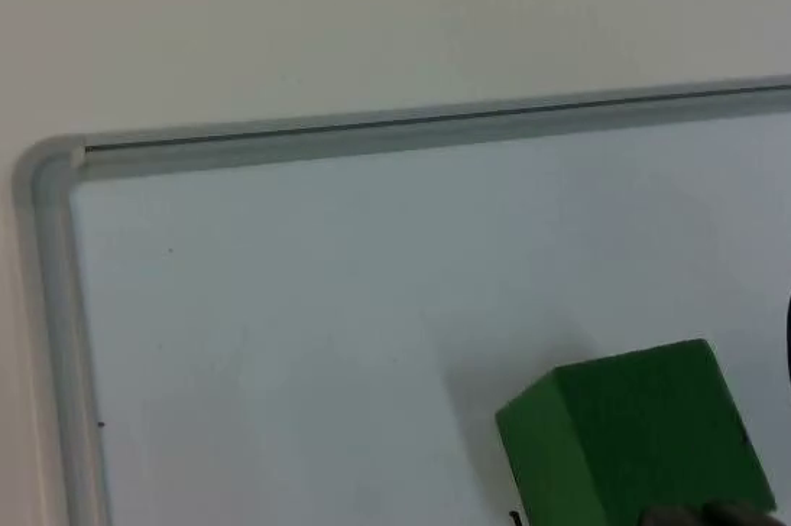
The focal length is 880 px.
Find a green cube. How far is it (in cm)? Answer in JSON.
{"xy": [635, 450], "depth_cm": 23.5}
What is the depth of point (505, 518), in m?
0.283
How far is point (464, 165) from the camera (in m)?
0.332
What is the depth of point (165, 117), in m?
0.318
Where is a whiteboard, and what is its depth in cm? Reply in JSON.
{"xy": [291, 395], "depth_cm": 28.6}
